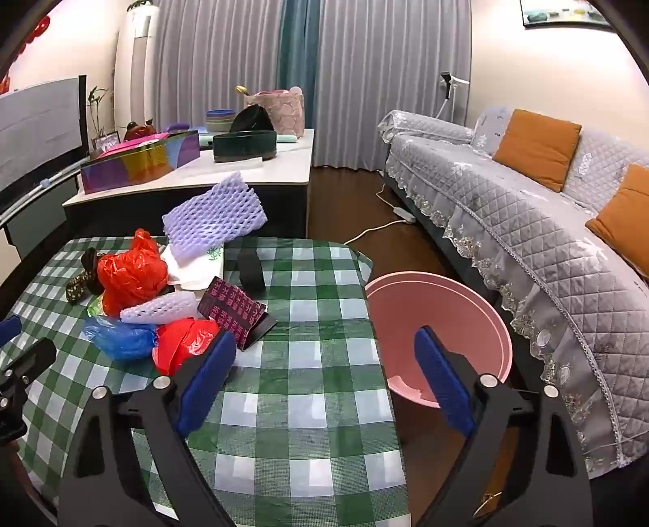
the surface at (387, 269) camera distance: 89.1 cm
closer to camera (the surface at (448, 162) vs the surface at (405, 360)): The surface at (405, 360)
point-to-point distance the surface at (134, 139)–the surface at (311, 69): 178.1 cm
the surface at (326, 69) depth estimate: 160.0 cm
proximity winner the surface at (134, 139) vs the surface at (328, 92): The surface at (134, 139)
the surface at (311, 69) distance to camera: 158.4 cm
